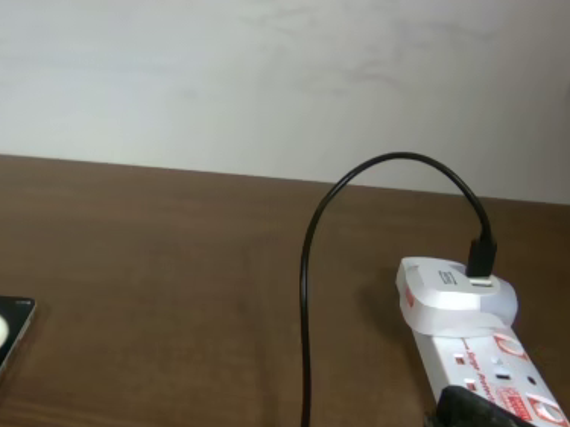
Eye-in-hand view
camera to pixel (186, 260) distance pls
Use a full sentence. Measured from the camera, pixel (186, 260) is 443 mm away.
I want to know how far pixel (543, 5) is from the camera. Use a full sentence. The camera sees pixel (543, 5) at a depth of 564 mm.
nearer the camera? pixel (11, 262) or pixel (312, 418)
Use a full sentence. Measured from the camera, the closer of pixel (11, 262) and pixel (312, 418) is pixel (312, 418).
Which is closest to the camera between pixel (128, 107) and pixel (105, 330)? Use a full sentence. For pixel (128, 107) versus pixel (105, 330), closer to the camera is pixel (105, 330).
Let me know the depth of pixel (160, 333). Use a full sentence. In this image, the depth of pixel (160, 333) is roughly 354 mm.
